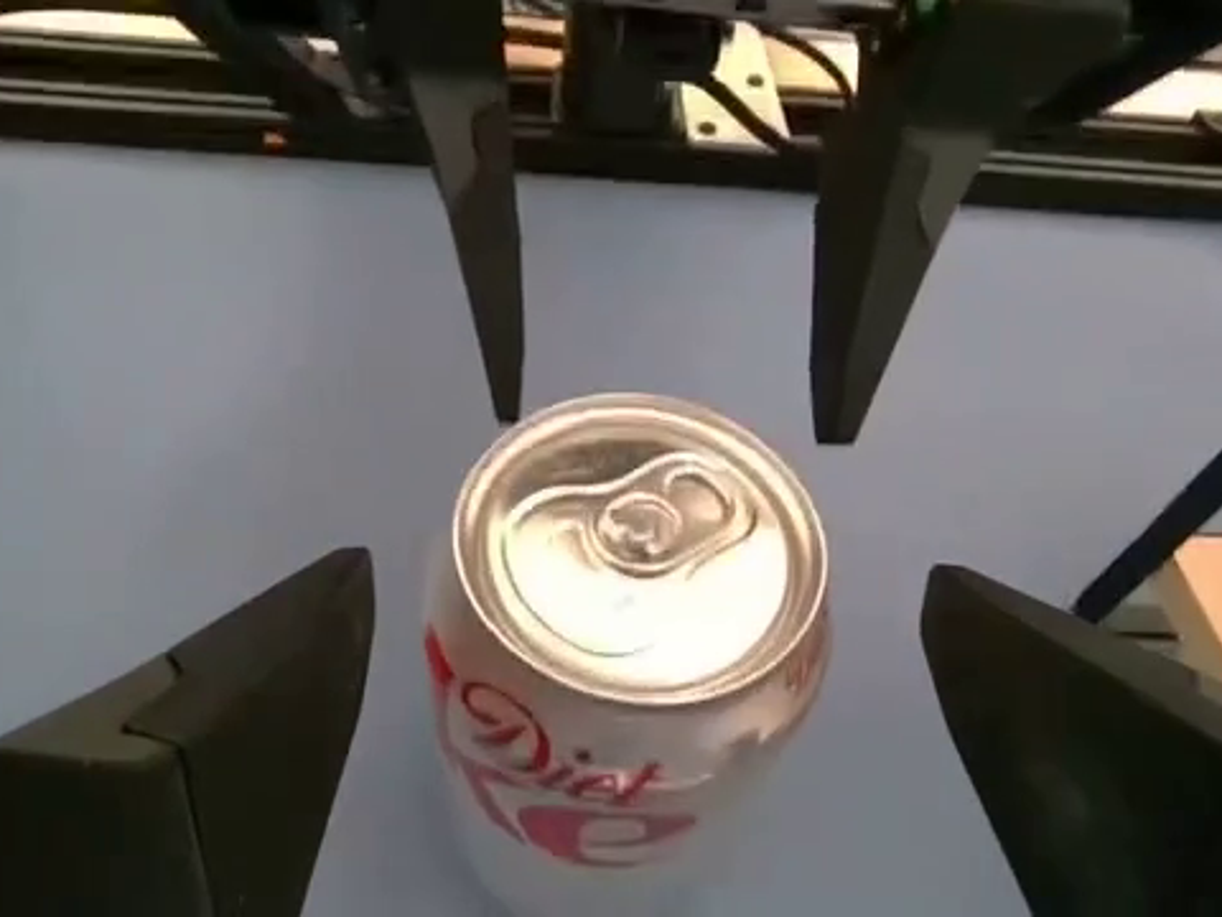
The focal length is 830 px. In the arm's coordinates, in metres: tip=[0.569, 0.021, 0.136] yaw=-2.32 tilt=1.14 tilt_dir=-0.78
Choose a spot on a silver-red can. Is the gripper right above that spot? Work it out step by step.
Silver-red can: at (627, 615)
Going straight down, the gripper lands at: (654, 631)
Offset right in the image ≈ -0.004 m
Offset up in the image ≈ 0.003 m
Image right, in the arm's axes = (cos(yaw), sin(yaw)) = (cos(-2.32), sin(-2.32)) = (-0.681, -0.732)
Image up, in the arm's axes = (-sin(yaw), cos(yaw)) = (0.732, -0.681)
Move = offset right × image right + offset up × image up = -0.004 × (-0.681, -0.732) + 0.003 × (0.732, -0.681) = (0.005, 0.001) m
Goal = tip + move = (0.569, 0.021) + (0.005, 0.001) = (0.574, 0.022) m
Length of the move = √(0.005² + 0.001²) = 0.005 m
Lined up (within 0.02 m)? 0.005 < 0.02, so yes
